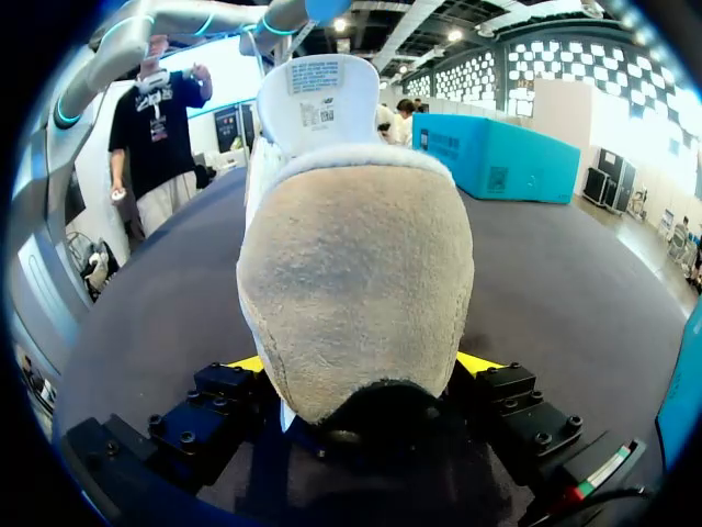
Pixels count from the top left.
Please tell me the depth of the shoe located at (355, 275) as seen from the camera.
It's 0.054 m away.
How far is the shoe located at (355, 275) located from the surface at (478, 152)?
Just about 0.370 m.
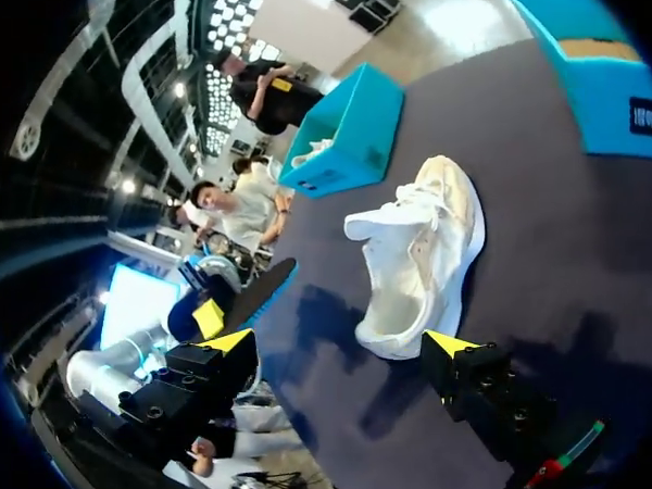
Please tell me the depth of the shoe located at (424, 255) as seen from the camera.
It's 0.217 m away.
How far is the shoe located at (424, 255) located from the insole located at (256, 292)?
Just about 0.168 m.
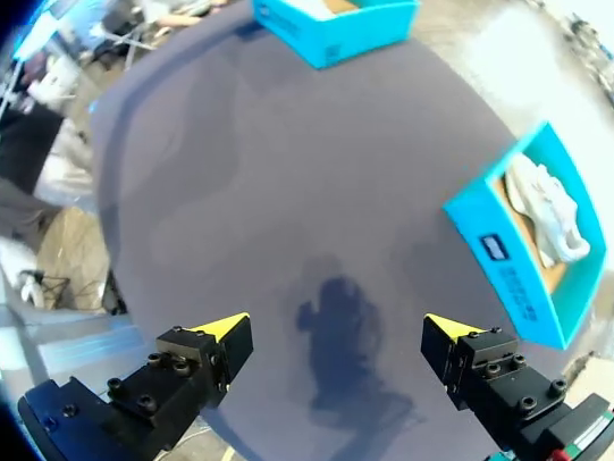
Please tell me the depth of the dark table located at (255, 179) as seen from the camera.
It's 0.420 m away.
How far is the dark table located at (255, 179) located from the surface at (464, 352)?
Just about 0.409 m.
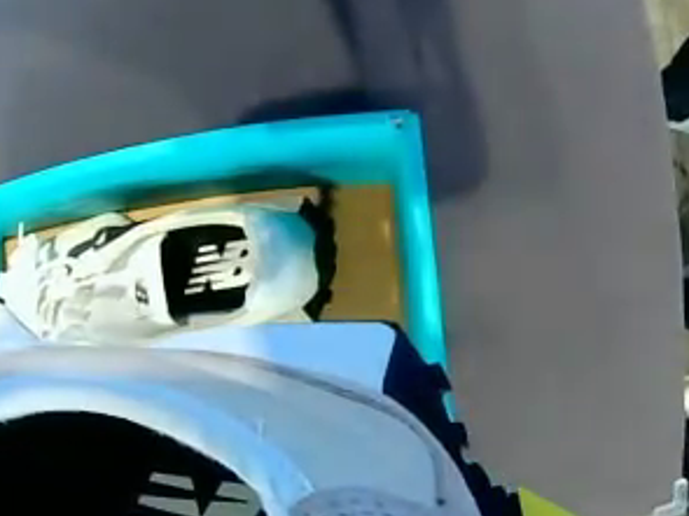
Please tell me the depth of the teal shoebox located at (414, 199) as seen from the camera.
It's 0.222 m away.
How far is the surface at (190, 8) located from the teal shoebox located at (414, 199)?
Just about 0.298 m.
